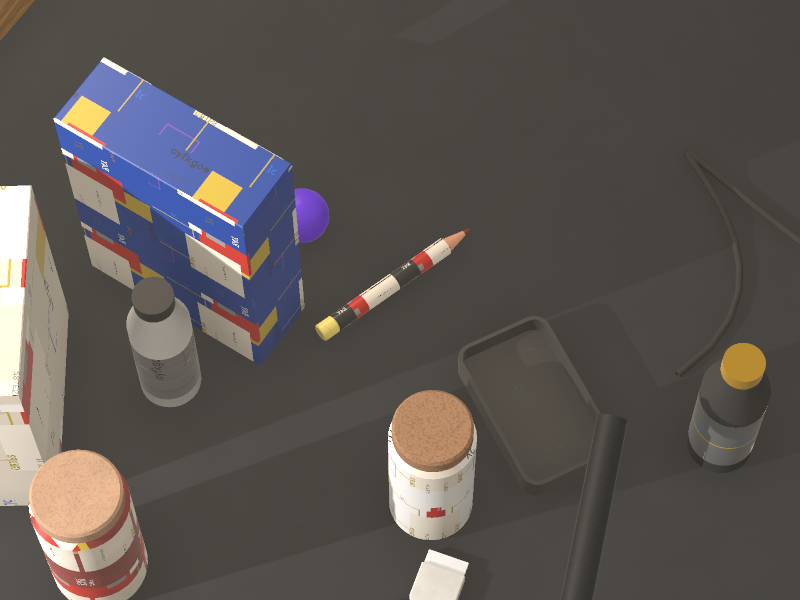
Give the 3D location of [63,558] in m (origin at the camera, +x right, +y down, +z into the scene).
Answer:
(-0.231, 0.178, 1.618)

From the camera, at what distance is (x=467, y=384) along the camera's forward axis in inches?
70.13

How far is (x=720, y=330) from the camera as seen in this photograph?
5.926ft

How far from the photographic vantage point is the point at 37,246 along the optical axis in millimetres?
1663

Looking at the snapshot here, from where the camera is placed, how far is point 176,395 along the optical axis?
5.799 feet

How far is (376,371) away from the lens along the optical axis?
1.798 m

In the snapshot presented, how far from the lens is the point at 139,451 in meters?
1.769

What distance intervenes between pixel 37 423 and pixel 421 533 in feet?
0.956

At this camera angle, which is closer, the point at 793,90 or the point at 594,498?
the point at 594,498

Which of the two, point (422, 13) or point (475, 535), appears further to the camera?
point (422, 13)

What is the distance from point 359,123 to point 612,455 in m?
0.401

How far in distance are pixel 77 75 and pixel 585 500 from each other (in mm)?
580

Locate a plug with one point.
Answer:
(439, 578)

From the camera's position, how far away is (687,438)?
1.766 metres

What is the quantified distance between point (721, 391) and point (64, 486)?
46.3cm

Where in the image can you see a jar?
(88, 527)

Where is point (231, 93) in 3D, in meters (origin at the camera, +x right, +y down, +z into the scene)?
(-0.136, -0.167, 1.907)

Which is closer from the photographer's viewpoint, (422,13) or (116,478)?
(116,478)

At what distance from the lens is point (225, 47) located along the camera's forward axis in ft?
6.318
